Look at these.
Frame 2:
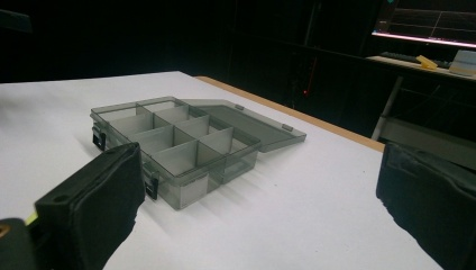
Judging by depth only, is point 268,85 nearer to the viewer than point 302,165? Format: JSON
{"answer": false}

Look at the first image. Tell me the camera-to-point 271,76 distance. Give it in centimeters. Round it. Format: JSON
{"answer_cm": 180}

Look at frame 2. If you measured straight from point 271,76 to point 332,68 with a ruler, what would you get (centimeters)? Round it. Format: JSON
{"answer_cm": 47}

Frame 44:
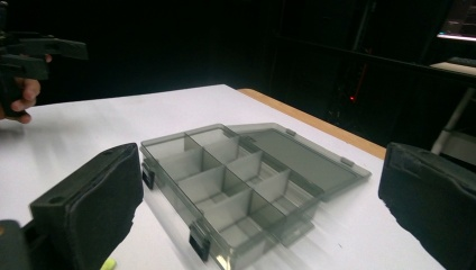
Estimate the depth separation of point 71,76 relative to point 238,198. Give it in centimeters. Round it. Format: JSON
{"answer_cm": 47}

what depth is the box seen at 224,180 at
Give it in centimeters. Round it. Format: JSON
{"answer_cm": 30}

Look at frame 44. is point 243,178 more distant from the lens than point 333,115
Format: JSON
{"answer": false}

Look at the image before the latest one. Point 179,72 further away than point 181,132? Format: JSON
{"answer": true}

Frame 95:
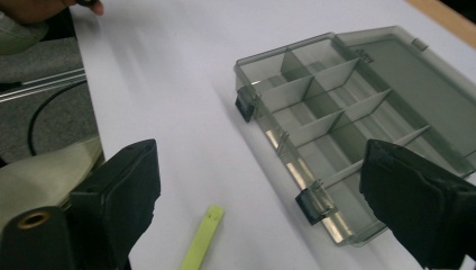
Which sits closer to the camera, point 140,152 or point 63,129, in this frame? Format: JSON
{"answer": "point 140,152"}

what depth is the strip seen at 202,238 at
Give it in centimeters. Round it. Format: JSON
{"answer_cm": 20}

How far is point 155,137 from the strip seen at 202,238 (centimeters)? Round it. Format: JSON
{"answer_cm": 11}

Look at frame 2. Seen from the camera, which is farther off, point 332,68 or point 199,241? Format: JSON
{"answer": "point 332,68"}

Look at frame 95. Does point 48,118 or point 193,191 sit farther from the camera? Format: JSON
{"answer": "point 48,118"}

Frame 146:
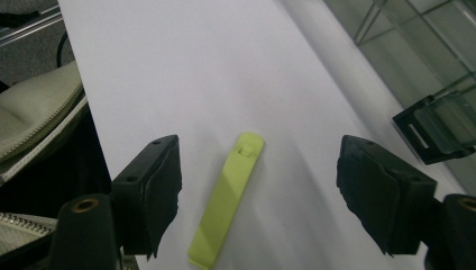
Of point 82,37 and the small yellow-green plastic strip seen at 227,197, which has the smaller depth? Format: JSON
{"answer": "small yellow-green plastic strip seen at 227,197"}

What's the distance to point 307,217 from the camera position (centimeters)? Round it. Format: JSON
{"answer_cm": 12}

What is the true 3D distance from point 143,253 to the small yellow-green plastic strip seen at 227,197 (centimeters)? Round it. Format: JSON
{"answer_cm": 6}

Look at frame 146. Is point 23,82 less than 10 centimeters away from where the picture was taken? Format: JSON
{"answer": false}

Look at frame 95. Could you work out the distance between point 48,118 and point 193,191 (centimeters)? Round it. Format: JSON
{"answer_cm": 102}

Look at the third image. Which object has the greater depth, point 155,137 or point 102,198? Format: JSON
{"answer": "point 155,137"}

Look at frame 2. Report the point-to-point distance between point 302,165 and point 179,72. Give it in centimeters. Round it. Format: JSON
{"answer_cm": 52}

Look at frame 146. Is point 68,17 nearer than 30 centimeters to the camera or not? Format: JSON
{"answer": true}

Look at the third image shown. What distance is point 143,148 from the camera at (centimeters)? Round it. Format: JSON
{"answer_cm": 8}

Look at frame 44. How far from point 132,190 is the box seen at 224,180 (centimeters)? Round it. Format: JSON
{"answer_cm": 22}

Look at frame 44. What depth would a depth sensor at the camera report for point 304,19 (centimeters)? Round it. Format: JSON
{"answer_cm": 161}

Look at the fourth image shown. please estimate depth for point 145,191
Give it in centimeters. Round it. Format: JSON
{"answer_cm": 6}

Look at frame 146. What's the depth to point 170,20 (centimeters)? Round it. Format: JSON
{"answer_cm": 15}

